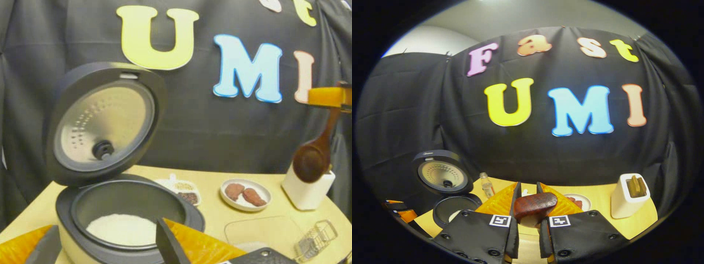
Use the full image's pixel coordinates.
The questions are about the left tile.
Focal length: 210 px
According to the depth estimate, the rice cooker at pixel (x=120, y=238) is 357 mm from the camera.
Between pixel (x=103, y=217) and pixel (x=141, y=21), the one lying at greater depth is pixel (x=141, y=21).
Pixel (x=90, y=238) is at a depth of 251 mm.
